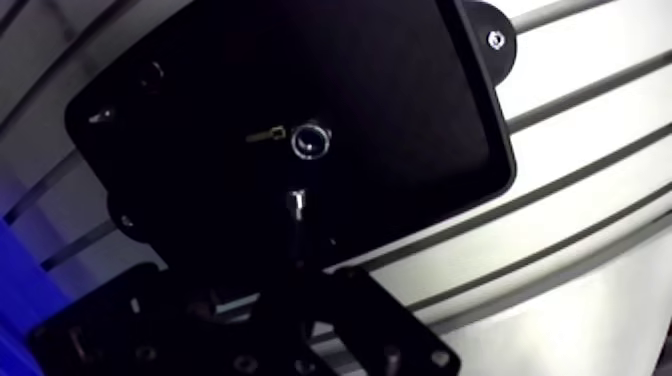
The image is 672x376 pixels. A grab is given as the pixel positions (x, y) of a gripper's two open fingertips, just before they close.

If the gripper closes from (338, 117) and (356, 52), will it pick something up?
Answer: No

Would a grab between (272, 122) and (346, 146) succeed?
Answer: No

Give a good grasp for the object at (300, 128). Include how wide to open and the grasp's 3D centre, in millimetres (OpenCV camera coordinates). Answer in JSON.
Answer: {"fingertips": [[293, 161], [307, 100]], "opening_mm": 32, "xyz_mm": [-15, -32, 181]}

